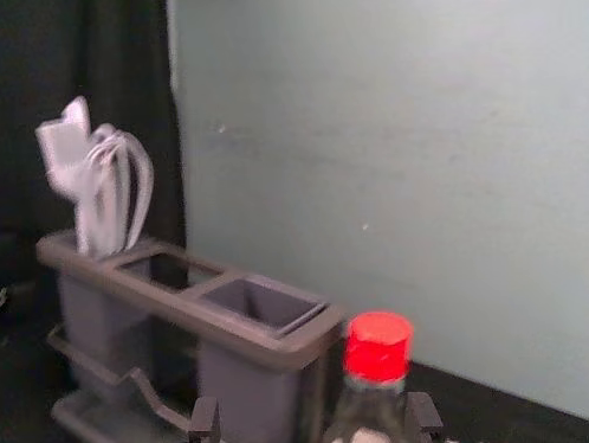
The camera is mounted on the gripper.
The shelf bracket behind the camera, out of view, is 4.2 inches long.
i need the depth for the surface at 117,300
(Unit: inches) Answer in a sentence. The depth is 12.9 inches.
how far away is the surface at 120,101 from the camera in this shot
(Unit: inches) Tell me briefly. 35.6 inches from the camera.
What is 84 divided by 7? 12
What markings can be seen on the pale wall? Faint smudges and small specks
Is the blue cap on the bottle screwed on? The bottle's cap is red, not blue.
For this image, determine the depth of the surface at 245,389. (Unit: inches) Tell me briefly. About 10.0 inches.
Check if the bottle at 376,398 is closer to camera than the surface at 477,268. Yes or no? yes
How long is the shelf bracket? 4.2 inches
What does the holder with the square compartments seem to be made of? Plastic
